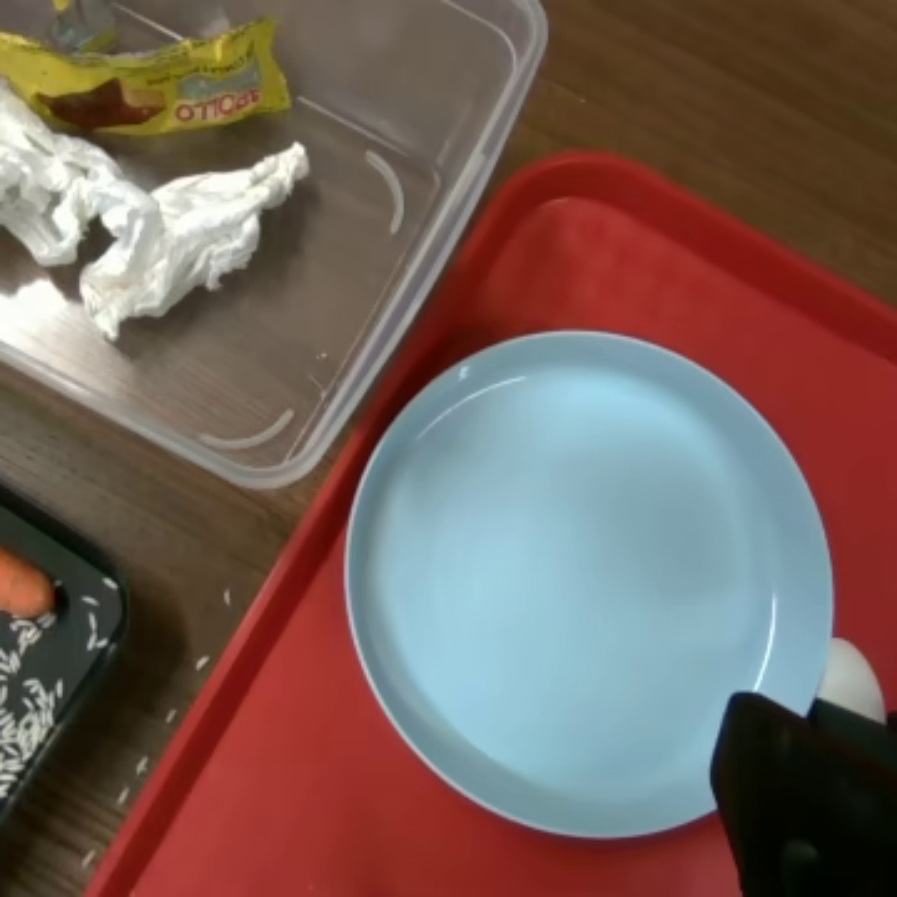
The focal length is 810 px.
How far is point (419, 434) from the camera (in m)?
0.321
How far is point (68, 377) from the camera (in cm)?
32.0
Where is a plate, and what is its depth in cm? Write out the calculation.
Location: (591, 571)
Endpoints: (417, 753), (752, 409)
Size in the image = √((752 - 417)² + (753 - 409)²) = 480 px
Real size ≈ 18.6 cm
Distance from the camera = focal length × real size / size in the image = 810 × 18.6 / 480 = 31.4 cm
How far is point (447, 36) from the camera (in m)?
0.281
